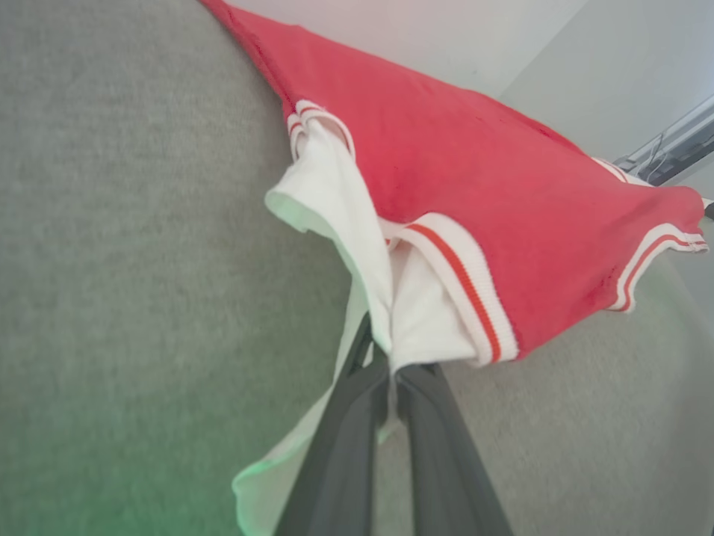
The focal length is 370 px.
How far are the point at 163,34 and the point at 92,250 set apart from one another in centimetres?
15.2

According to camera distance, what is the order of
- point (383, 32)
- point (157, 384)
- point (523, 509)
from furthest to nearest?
point (383, 32) → point (523, 509) → point (157, 384)

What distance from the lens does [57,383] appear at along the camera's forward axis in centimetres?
10.9

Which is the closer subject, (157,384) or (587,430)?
(157,384)

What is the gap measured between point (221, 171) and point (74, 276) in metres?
0.074

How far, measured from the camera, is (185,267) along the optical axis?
142 millimetres

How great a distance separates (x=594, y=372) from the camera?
0.217 metres

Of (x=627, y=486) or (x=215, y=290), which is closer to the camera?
(x=215, y=290)

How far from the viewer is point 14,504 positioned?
0.092m

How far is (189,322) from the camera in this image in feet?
0.432

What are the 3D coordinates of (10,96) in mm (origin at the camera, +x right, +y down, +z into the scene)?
(-139, -69, 152)

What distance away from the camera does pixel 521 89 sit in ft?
1.747

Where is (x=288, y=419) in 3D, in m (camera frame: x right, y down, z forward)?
(-0.023, 0.051, 0.128)

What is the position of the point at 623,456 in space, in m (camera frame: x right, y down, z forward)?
(0.153, 0.109, 0.195)

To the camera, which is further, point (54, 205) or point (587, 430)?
point (587, 430)

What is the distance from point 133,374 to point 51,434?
0.91 inches

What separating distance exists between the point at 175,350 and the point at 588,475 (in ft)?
0.668

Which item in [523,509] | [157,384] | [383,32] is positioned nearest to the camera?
[157,384]

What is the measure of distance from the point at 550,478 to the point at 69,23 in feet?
1.083

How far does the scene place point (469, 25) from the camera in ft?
1.323

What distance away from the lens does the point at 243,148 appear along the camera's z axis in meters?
0.188

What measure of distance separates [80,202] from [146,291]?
0.043 meters

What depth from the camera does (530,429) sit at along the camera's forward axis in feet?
0.574
